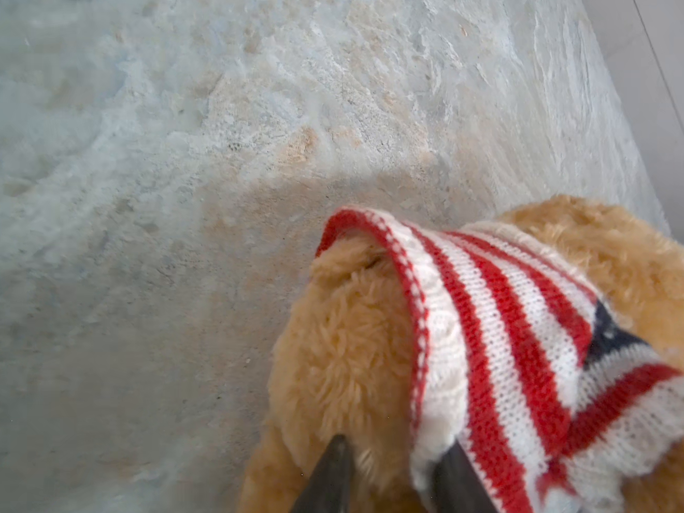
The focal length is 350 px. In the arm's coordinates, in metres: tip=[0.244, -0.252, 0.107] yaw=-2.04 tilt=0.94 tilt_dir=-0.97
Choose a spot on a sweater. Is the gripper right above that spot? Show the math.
Sweater: at (492, 352)
Going straight down, the gripper lands at: (388, 453)
Offset right in the image ≈ 0.013 m
Offset up in the image ≈ 0.023 m
Image right, in the arm's axes = (cos(yaw), sin(yaw)) = (cos(-2.04), sin(-2.04)) = (-0.452, -0.892)
Image up, in the arm's axes = (-sin(yaw), cos(yaw)) = (0.892, -0.452)
Move = offset right * image right + offset up * image up = 0.013 * (-0.452, -0.892) + 0.023 * (0.892, -0.452) = (0.015, -0.022) m
Goal = tip + move = (0.244, -0.252) + (0.015, -0.022) = (0.259, -0.274) m
Distance to move = sqrt(0.015^2 + (-0.022)^2) = 0.027 m
Lined up (within 0.02 m)? 0.027 >= 0.02, so no
